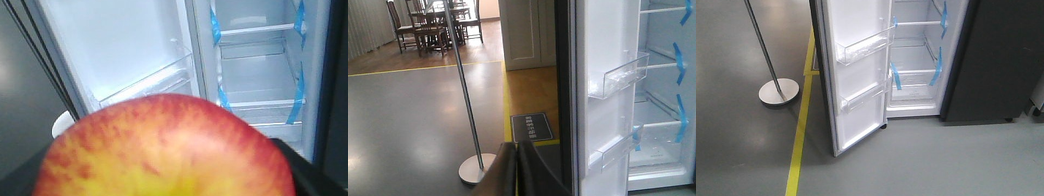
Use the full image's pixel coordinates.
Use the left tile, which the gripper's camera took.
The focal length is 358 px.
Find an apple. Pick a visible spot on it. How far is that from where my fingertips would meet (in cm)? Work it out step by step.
Where the fingertips would meet: at (170, 162), depth ≈ 12.0 cm
Apple: at (160, 180), depth ≈ 7.8 cm
Ahead = object depth - fingertip depth = 7.8 - 12.0 = -4.2 cm
Right of the fingertips ≈ -0.2 cm
Down from the fingertips ≈ -0.7 cm
Straight-line distance = √(ahead² + right² + down²) = √((-4.2)² + (-0.2)² + (-0.7)²) = 4.3 cm
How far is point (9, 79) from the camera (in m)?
2.36
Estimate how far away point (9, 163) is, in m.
1.77
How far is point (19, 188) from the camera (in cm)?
8.5
